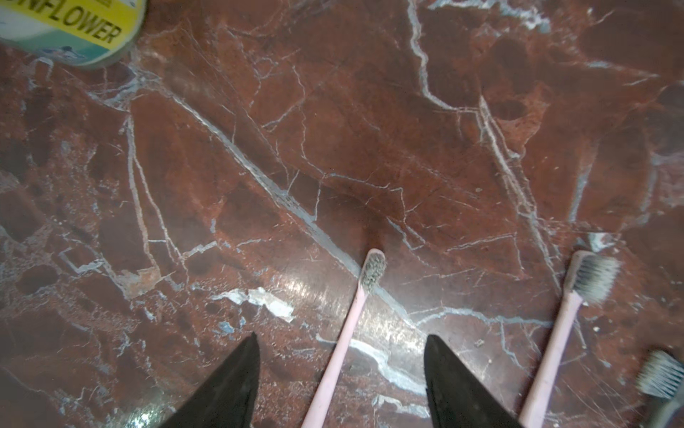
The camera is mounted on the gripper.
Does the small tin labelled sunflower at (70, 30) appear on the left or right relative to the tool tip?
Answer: left
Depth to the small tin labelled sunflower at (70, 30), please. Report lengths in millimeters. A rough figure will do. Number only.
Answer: 112
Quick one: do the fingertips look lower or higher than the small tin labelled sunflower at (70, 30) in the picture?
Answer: lower
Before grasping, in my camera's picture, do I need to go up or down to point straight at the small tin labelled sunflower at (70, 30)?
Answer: up
